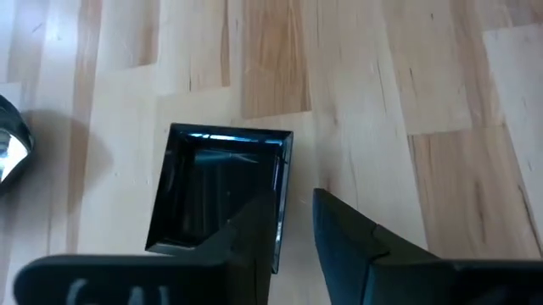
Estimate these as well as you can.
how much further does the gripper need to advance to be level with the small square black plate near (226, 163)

About 1.3 inches, forward only.

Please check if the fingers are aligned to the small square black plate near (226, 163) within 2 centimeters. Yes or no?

No.

